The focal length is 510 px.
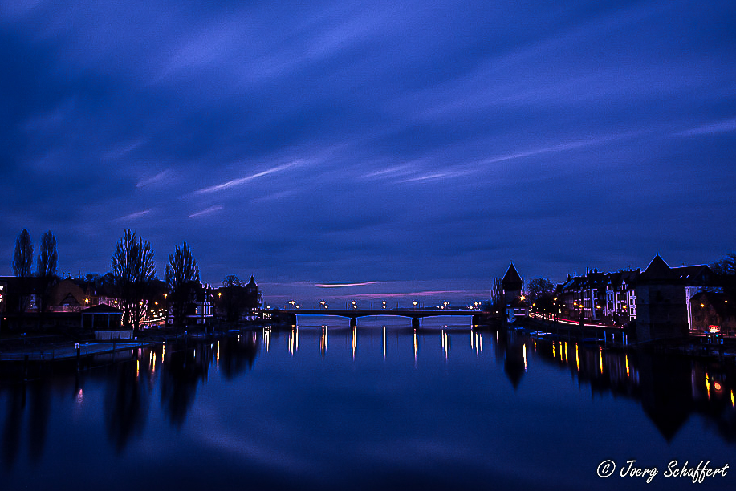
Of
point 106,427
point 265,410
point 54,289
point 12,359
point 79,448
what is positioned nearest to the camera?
point 79,448

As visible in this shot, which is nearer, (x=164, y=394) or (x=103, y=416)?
(x=103, y=416)

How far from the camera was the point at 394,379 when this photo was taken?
41.7 metres

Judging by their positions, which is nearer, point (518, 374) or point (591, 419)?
point (591, 419)

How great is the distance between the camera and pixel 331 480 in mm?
17076

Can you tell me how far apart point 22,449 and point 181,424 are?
691 centimetres

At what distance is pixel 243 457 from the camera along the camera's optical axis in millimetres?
19513

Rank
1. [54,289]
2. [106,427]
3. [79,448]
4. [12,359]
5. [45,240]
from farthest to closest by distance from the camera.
[54,289], [45,240], [12,359], [106,427], [79,448]

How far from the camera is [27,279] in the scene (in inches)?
2488

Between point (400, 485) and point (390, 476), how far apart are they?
39.1 inches

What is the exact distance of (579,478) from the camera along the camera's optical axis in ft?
57.1

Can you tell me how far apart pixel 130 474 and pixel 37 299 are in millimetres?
58096

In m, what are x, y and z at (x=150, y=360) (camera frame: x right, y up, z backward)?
(-21.27, -11.27, -49.73)

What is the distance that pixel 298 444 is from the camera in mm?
21501

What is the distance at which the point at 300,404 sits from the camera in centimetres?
3065

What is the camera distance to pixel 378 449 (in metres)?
20.7

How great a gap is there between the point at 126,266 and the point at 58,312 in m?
11.5

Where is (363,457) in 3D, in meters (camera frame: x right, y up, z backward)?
(-0.16, -8.22, -19.70)

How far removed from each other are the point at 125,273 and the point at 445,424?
187 feet

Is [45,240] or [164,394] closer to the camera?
[164,394]

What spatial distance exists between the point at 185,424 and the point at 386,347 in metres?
51.0

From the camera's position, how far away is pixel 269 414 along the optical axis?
27880 millimetres

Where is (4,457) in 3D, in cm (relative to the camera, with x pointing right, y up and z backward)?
(-1334, -779, -1867)
